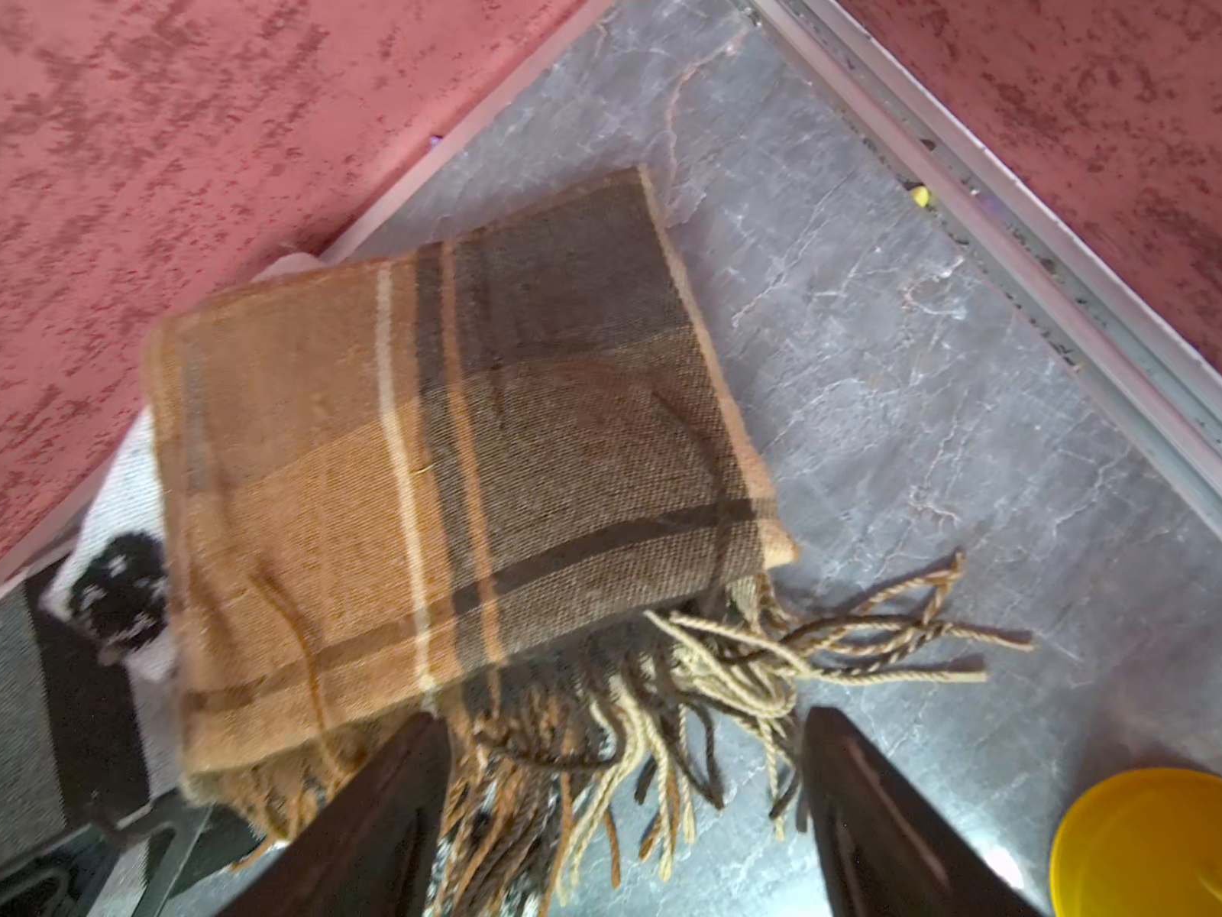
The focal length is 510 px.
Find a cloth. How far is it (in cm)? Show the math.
Pixel: (461, 466)
Edge pixels: (168, 557), (712, 354)
Apparent size = √((712 - 168)² + (557 - 354)²) = 581 px
Real size ≈ 26.5 cm
Distance = focal length · real size / apparent size = 510 · 26.5 / 581 = 23.3 cm
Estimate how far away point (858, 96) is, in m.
0.276
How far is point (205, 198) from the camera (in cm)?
30.9
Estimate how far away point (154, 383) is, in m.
0.259
